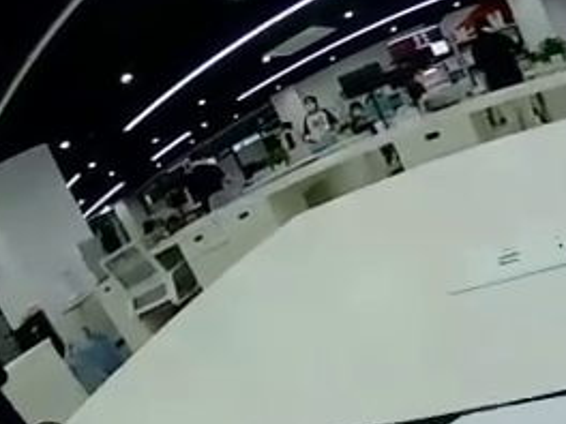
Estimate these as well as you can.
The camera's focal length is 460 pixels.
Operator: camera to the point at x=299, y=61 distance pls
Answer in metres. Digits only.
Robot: 5.99
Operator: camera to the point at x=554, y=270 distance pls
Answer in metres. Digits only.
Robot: 0.23
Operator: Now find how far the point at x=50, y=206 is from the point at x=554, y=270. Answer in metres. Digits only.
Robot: 5.02
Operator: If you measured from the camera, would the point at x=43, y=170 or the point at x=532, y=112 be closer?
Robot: point at x=532, y=112
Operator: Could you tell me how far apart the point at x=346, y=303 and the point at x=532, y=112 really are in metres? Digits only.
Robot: 4.44
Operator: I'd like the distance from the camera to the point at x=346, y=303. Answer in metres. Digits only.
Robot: 0.35
